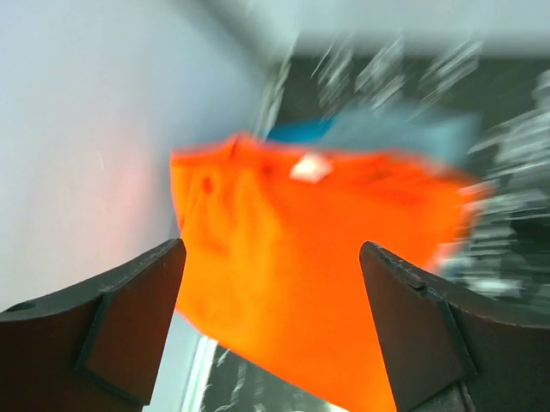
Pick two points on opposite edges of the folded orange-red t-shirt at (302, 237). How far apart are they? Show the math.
Actual span ≈ 18.9 cm
Edges: (250, 361), (339, 151)
Apparent span = √((339 - 250)² + (361 - 151)²) = 228 px
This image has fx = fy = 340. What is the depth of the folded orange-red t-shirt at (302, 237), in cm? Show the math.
Depth = focal length · actual span / apparent span = 340 · 18.9 / 228 = 28.2 cm
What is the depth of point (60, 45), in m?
0.224
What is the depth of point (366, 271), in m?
0.146
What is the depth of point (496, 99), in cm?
29.6
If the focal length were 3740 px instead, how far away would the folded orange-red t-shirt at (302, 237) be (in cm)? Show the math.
Depth = focal length · actual span / apparent span = 3740 · 18.9 / 228 = 310.0 cm
